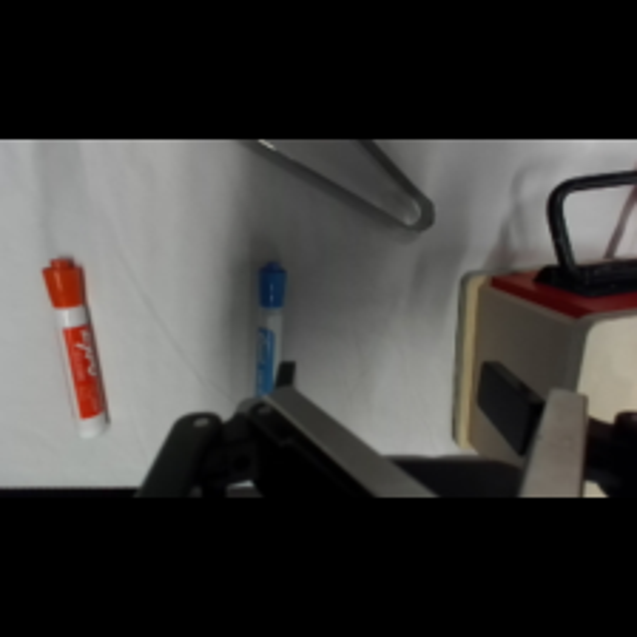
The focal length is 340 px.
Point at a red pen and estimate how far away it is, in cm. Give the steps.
Location: (78, 345)
Edge pixels: (61, 261), (91, 435)
Size in pixels = √((91 − 61)² + (435 − 261)²) = 177 px
Real size ≈ 12.4 cm
Depth = focal length × real size ÷ size in pixels = 340 × 12.4 ÷ 177 = 23.8 cm
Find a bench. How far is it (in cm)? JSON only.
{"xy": [172, 214], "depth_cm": 21.6}
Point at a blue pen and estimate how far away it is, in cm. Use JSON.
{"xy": [268, 325], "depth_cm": 23.6}
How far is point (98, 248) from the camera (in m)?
0.217
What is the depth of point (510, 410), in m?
0.124
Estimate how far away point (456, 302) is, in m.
0.264
